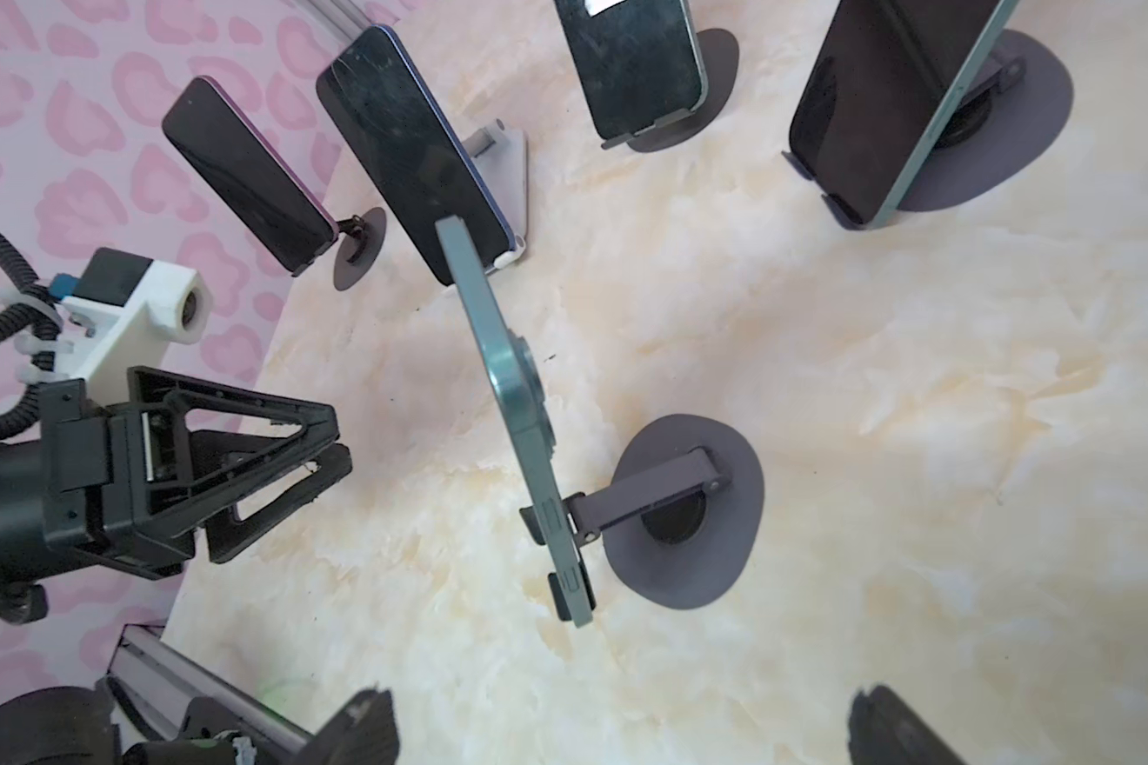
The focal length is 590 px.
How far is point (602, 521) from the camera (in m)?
0.241
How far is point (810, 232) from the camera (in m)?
0.282
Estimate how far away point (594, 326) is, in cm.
34.7
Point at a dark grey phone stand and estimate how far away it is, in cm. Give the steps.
Location: (677, 512)
Edges: (615, 573), (751, 448)
Apparent size = √((751 − 615)² + (573 − 448)²) = 185 px
Physical size ≈ 8.6 cm
Depth = focal length × physical size / apparent size = 590 × 8.6 / 185 = 27.4 cm
